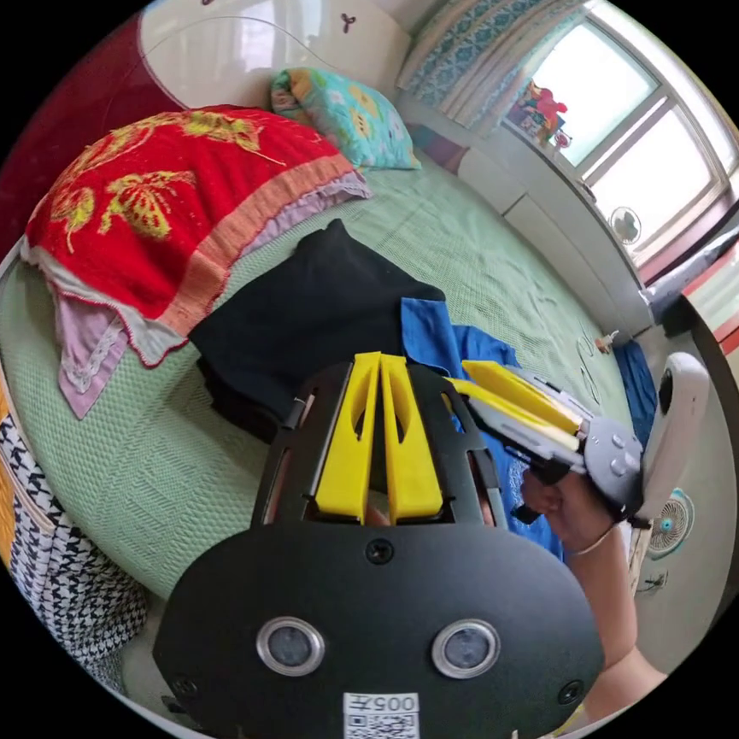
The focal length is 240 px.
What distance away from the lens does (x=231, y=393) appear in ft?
0.72

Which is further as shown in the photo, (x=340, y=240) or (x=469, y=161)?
(x=469, y=161)

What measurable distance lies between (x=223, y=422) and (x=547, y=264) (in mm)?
1813

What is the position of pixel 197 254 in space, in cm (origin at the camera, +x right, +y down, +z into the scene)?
(-22.1, -14.6, 24.2)

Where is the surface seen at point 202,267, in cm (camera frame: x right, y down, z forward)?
(-21.8, -13.0, 25.3)

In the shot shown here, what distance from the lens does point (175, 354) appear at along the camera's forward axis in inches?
9.38

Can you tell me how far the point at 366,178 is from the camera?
2.054ft

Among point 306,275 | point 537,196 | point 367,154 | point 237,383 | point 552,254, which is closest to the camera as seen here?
point 237,383

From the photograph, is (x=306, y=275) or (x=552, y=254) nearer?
(x=306, y=275)

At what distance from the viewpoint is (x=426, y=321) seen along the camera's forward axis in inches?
14.51

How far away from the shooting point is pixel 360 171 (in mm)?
595

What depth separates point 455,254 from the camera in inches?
24.44

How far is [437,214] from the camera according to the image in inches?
28.07

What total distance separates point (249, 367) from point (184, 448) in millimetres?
117

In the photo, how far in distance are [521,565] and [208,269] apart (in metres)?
0.37

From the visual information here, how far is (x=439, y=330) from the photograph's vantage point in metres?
0.36

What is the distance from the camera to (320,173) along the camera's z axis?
0.40m

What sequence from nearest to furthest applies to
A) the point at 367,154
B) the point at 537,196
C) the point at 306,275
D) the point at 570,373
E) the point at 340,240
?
the point at 306,275 → the point at 340,240 → the point at 367,154 → the point at 570,373 → the point at 537,196

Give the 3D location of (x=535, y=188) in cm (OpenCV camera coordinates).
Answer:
(101.1, -113.6, 101.2)

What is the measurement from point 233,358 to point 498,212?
68.28 inches

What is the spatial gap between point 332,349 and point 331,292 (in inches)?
3.57

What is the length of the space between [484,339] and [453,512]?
45.1cm
